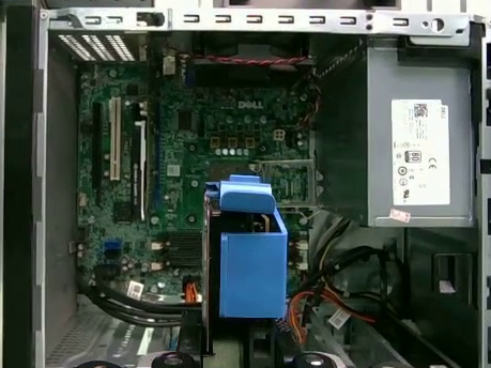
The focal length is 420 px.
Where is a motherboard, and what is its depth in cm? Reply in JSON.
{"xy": [167, 127], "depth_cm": 44.7}
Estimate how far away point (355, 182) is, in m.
0.334
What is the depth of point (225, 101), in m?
0.449
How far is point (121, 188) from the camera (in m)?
0.444
